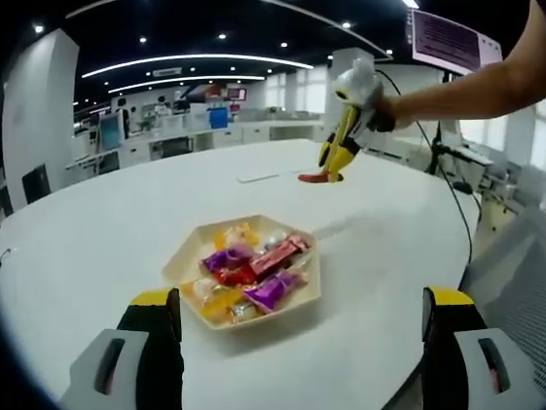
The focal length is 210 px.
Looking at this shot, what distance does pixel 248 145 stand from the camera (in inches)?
46.65

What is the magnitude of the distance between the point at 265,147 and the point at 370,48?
4.534m

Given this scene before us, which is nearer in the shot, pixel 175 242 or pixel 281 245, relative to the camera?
pixel 281 245

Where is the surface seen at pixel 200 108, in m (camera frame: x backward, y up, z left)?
(-2.279, 1.199, 0.950)

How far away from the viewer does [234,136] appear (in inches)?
97.92

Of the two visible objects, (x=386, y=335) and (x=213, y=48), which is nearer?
(x=386, y=335)

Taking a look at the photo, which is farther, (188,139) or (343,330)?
(188,139)

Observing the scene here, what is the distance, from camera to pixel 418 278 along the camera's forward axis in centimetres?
24.2

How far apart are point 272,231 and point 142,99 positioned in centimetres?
754.0

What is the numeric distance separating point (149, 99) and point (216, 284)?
754.3 cm

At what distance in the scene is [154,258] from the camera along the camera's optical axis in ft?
0.979

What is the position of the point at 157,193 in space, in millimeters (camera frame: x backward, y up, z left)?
(-553, 34, 354)

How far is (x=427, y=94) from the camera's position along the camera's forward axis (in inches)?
9.57

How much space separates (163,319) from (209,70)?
7.159 meters

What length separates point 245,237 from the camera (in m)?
0.318

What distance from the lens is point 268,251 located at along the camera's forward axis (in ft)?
0.935

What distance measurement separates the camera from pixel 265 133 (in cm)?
271.2

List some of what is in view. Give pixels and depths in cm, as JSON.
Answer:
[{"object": "tray", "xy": [181, 254], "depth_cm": 27.3}]
